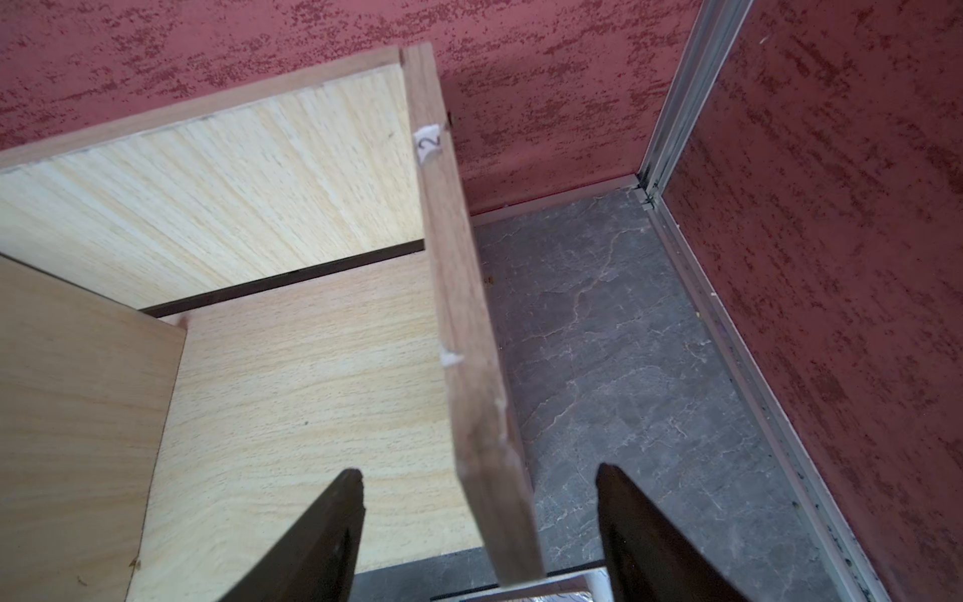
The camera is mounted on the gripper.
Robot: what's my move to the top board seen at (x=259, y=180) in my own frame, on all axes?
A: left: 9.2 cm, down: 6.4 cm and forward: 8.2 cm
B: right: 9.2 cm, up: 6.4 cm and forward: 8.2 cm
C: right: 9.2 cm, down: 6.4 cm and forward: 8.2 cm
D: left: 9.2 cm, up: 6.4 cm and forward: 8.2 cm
D

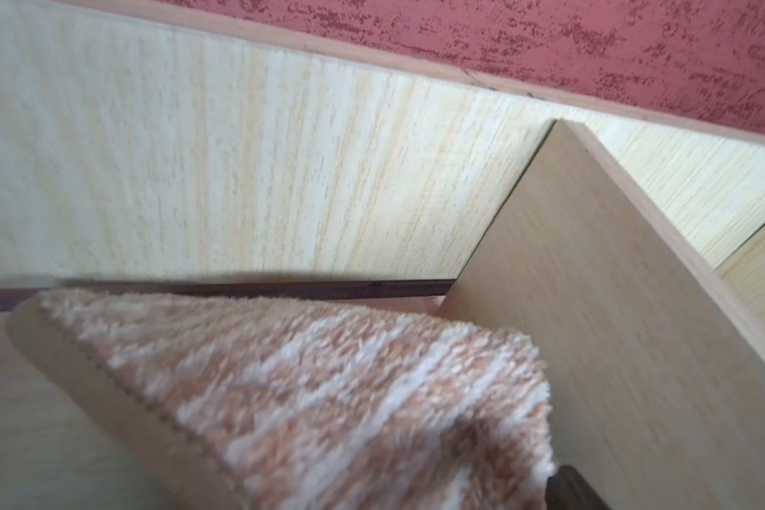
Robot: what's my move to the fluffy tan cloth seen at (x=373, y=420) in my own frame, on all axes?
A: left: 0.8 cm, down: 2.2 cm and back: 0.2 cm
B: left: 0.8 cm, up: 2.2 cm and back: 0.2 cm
B

